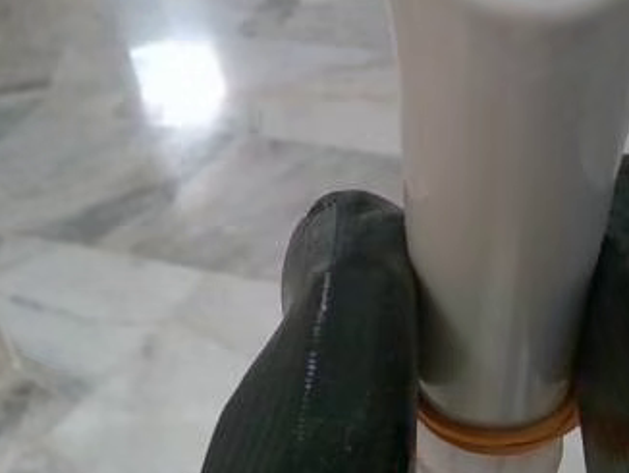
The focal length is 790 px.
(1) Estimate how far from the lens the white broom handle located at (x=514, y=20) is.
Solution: around 2.2 in
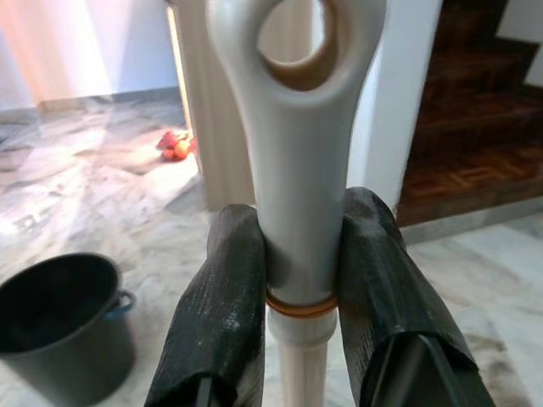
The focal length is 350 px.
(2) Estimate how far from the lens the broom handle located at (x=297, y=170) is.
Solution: around 2.7 in
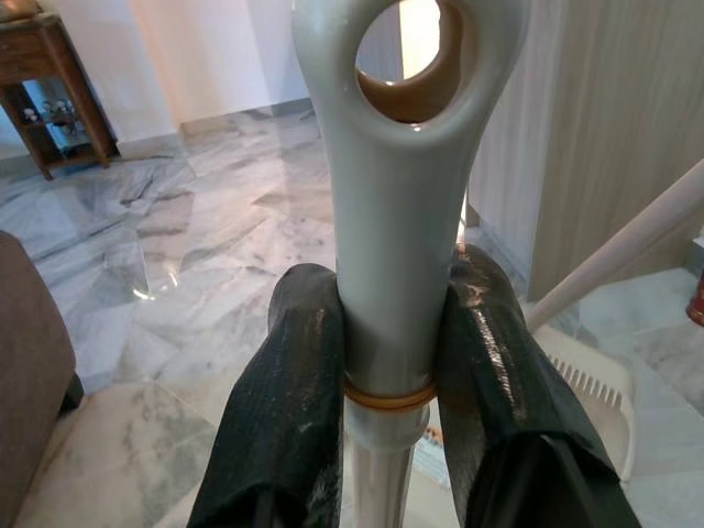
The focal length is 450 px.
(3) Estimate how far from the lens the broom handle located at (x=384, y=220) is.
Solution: around 2.7 in
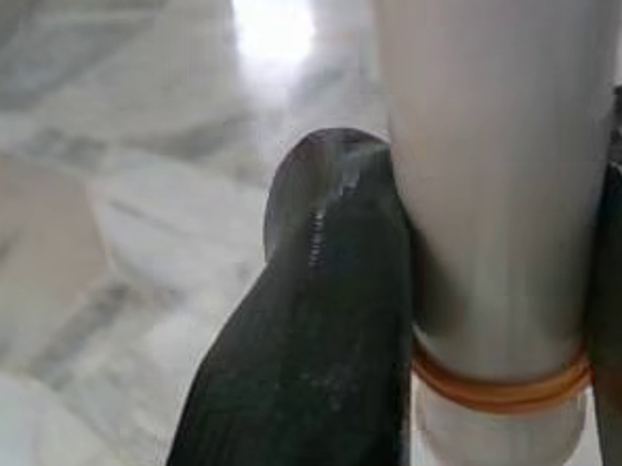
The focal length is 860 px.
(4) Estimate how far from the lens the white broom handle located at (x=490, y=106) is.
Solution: around 2.6 in
